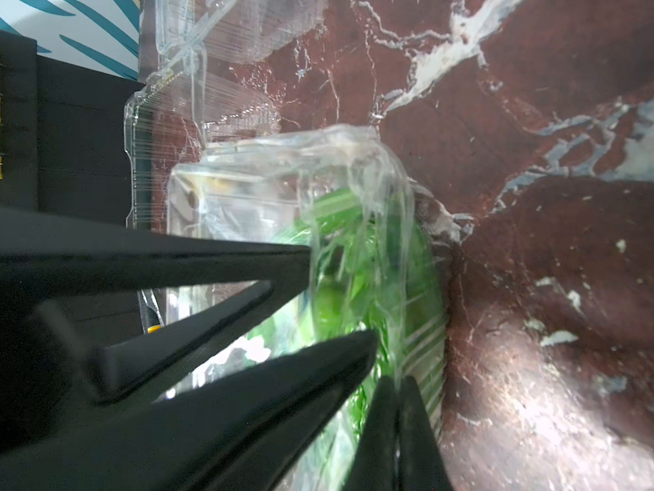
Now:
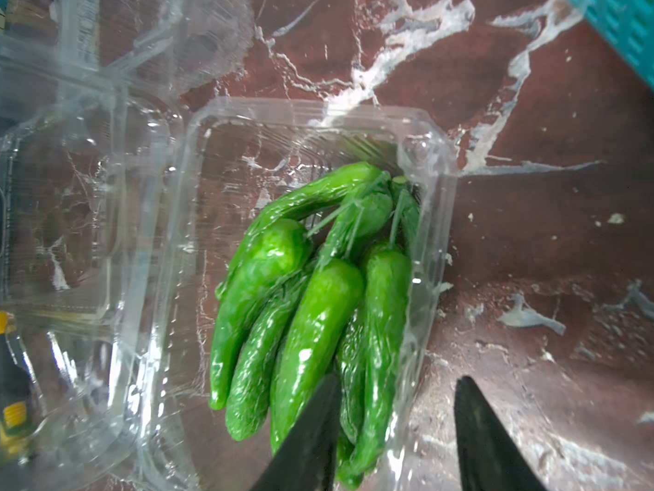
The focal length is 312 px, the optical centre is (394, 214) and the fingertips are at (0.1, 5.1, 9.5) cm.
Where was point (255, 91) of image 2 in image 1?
[335, 52]
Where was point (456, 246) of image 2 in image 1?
[590, 284]
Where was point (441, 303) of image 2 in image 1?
[555, 357]
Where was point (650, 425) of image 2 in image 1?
out of view
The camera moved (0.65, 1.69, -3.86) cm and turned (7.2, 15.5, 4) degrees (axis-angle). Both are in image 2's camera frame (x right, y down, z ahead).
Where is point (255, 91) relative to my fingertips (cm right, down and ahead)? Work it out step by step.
Same point in image 1: (335, 52)
Lens distortion: small
Without the rotation = (335, 52) rotated by (-7.2, -15.5, -4) degrees = (236, 94)
Disparity in x = 236 - 255 = -19 px
Pixels from centre = 236 - 394 = -158 px
Depth = (focal length * move right - pixels from centre * move ahead) / disparity = (312 * 0.65 - (-158) * (-3.86)) / (-19) = (202.8 - 609.88) / (-19) = -407.08 / (-19) = 21.4 cm
Right of the camera ≈ -9.5 cm
Down from the camera ≈ -7.8 cm
Offset = (right, down, depth) - fingertips = (-9.5, -7.8, 21.4) - (0.1, 5.1, 9.5) = (-9.6, -12.9, 11.9) cm
If I closed now, would that point be between the fingertips? no
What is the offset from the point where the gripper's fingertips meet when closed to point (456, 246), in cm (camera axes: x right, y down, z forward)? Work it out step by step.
Same point in image 1: (590, 284)
Lens distortion: small
Without the rotation = (590, 284) rotated by (-7.2, -15.5, -4) degrees = (496, 305)
Disparity in y = 305 - 246 = 59 px
Pixels from centre = 305 - 214 = 91 px
Depth = (focal length * move down - pixels from centre * move ahead) / disparity = (312 * 1.69 - 91 * (-3.86)) / 59 = (527.28 - (-351.26)) / 59 = 878.54 / 59 = 14.9 cm
Right of the camera = (x - centre x) * depth / focal length = (456 - 394) * 14.9 / 312 = 3.0 cm
Down from the camera = (y - centre y) * depth / focal length = (246 - 214) * 14.9 / 312 = 1.5 cm
Offset = (right, down, depth) - fingertips = (3.0, 1.5, 14.9) - (0.1, 5.1, 9.5) = (2.9, -3.6, 5.4) cm
If I closed now, would that point be between the fingertips? no
